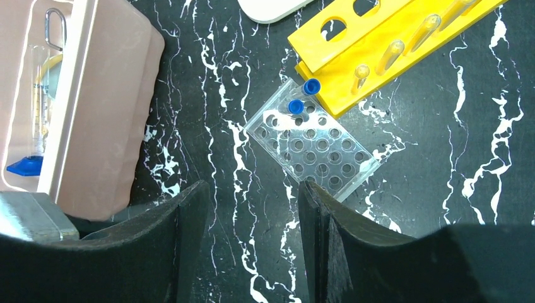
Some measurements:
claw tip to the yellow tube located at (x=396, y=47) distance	16.7 centimeters.
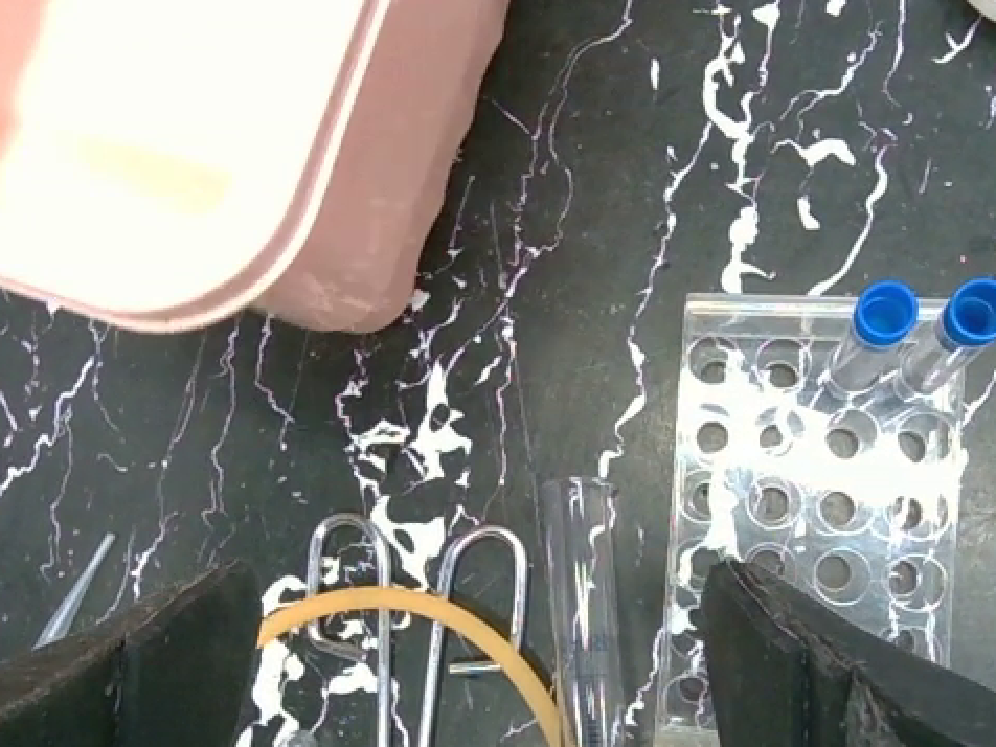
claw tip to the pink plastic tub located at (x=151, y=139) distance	26.7 centimeters.
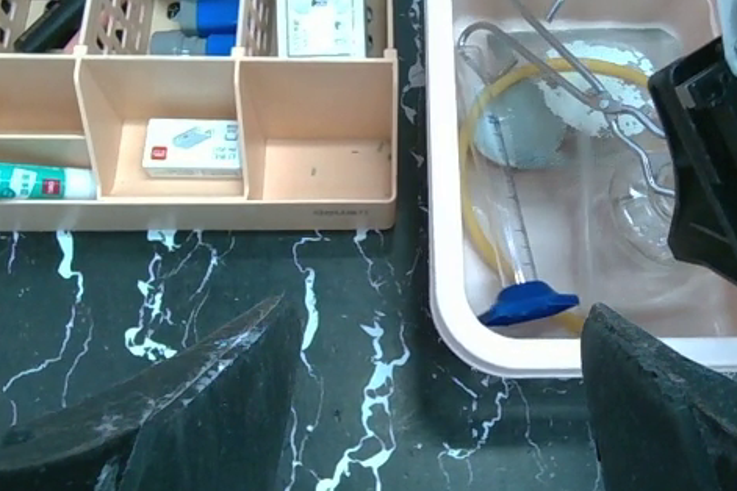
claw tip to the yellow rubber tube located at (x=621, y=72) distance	34.1 centimeters.
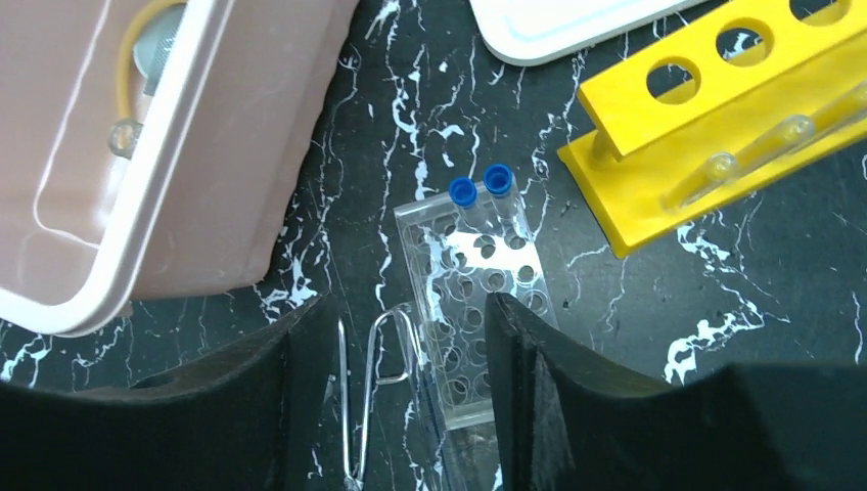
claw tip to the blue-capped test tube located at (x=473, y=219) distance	15.2 centimeters.
